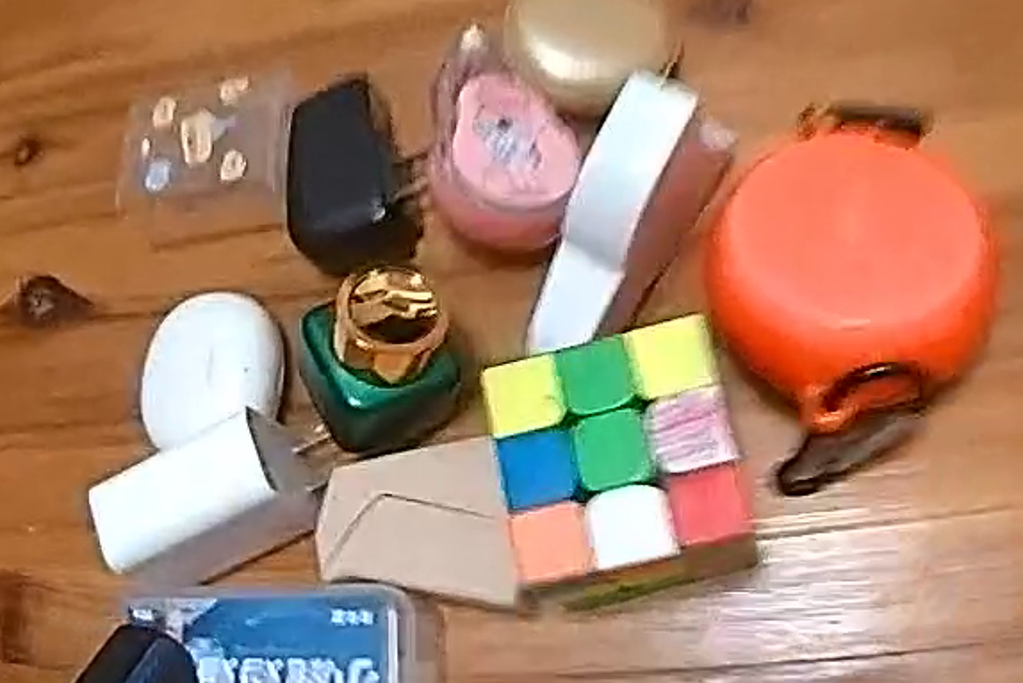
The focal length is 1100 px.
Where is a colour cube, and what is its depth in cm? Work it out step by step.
Pixel: (617, 452)
Endpoints: (505, 495), (734, 439)
Size in pixels = sqrt((734 - 505)^2 + (495 - 439)^2) = 236 px
True size ≈ 5.3 cm
Depth = focal length * true size / size in pixels = 1100 * 5.3 / 236 = 24.7 cm
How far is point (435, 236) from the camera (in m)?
0.33
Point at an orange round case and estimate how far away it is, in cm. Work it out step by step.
Pixel: (856, 259)
Endpoints: (750, 166), (953, 377)
Size in pixels = sqrt((953 - 750)^2 + (377 - 166)^2) = 293 px
True size ≈ 7.4 cm
Depth = focal length * true size / size in pixels = 1100 * 7.4 / 293 = 27.8 cm
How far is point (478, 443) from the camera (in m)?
0.29
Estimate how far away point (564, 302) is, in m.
0.28
